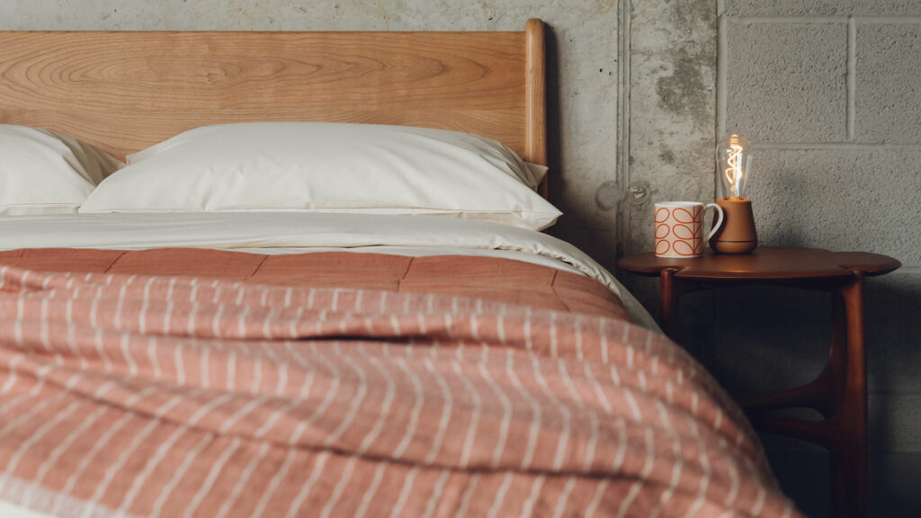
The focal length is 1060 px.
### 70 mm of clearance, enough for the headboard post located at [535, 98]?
Yes

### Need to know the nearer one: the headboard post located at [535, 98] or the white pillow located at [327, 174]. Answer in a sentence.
Depth-wise, of the headboard post located at [535, 98] and the white pillow located at [327, 174], the nearer is the white pillow.

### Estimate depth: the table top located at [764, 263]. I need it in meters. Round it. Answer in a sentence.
Measured from the camera, the table top located at [764, 263] is 1.66 m away.

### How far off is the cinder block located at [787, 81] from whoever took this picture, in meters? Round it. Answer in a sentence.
From where the picture was taken, the cinder block located at [787, 81] is about 1.86 m away.

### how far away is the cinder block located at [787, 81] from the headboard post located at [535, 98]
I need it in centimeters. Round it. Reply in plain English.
Straight-line distance, the headboard post located at [535, 98] to the cinder block located at [787, 81]: 44 cm.

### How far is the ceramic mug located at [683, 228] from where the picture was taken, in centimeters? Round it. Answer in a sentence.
Measured from the camera, the ceramic mug located at [683, 228] is 172 cm away.

